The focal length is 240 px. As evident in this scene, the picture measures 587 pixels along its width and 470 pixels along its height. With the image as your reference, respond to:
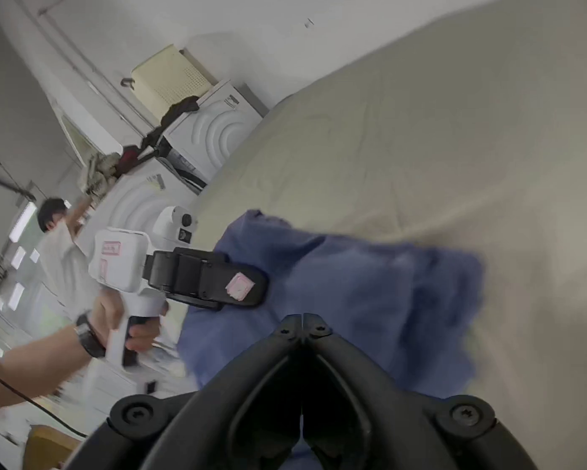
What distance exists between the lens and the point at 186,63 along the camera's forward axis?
121.6 cm

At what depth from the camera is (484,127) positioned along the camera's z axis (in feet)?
0.580

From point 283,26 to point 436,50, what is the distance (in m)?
0.909

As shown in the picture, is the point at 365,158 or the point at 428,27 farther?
the point at 428,27

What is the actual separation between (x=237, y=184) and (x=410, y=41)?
0.683 metres

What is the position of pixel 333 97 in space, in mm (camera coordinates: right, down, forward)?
(109, -379, 580)

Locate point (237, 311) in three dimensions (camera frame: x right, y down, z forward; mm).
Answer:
(-47, 64, 193)

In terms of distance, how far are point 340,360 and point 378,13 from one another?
1150 millimetres

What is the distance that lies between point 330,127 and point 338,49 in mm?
806

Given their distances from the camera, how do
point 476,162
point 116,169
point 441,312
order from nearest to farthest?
point 441,312 → point 476,162 → point 116,169

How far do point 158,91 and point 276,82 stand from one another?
2.400ft

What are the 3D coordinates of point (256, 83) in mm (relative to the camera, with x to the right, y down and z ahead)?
(-243, -945, 1288)

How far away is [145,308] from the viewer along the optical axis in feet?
0.725

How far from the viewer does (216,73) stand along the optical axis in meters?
1.333

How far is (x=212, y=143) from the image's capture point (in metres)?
1.162

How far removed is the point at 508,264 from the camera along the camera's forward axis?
114mm

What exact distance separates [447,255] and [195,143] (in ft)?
4.049

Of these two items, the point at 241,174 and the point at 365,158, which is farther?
the point at 241,174

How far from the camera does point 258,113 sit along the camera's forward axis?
1.338 meters

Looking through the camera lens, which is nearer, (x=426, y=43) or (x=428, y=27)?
(x=426, y=43)

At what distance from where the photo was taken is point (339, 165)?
12.97 inches

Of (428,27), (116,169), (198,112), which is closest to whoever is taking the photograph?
(428,27)

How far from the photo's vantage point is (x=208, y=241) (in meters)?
0.528
